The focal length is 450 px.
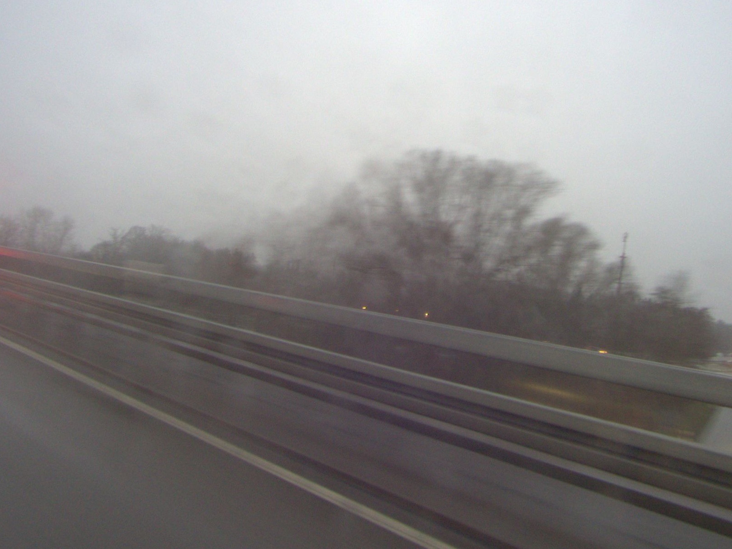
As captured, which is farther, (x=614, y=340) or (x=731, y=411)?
(x=614, y=340)

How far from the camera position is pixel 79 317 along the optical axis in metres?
8.04

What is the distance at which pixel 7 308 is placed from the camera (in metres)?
9.57

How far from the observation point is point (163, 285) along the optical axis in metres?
6.52

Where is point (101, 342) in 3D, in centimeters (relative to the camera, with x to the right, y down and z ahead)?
(-413, 103, 727)

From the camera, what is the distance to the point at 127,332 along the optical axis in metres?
6.34

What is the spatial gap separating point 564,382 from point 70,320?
26.7ft

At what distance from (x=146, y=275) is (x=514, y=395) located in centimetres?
2145

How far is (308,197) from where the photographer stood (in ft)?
57.9

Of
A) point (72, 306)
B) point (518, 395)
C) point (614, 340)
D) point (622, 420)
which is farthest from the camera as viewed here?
point (614, 340)

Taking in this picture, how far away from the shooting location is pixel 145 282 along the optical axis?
6.37 metres

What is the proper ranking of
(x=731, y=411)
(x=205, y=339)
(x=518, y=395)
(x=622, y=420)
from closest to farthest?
(x=731, y=411), (x=205, y=339), (x=518, y=395), (x=622, y=420)

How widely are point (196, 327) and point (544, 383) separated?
3.95 meters

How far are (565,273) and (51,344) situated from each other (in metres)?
47.6

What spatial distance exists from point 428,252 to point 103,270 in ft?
53.4

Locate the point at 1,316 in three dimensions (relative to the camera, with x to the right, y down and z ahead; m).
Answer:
(-6.58, 0.74, 8.49)

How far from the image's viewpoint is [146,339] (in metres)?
6.37

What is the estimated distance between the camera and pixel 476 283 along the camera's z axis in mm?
19959

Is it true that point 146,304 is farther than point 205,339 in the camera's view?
Yes

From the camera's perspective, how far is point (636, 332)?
41.1m

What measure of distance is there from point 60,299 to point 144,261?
210cm

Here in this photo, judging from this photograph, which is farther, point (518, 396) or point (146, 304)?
point (518, 396)

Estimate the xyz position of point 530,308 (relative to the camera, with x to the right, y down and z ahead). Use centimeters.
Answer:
(1089, 211, 2916)
